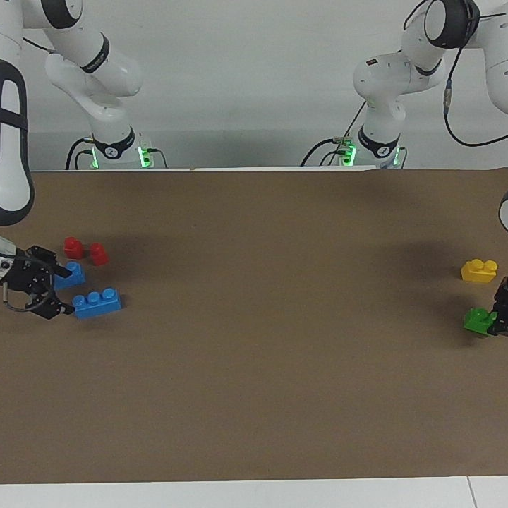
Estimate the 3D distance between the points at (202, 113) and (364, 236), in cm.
102.8
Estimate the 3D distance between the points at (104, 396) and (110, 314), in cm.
18.3
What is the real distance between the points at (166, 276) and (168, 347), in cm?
18.2
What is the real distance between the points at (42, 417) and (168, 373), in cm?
25.1
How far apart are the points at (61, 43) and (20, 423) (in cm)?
80.8
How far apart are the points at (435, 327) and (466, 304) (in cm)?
10.4
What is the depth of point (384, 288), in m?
1.024
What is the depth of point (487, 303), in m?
1.004
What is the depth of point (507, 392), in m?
0.884
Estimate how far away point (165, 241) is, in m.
1.098
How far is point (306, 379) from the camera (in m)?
0.897
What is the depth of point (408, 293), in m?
1.018
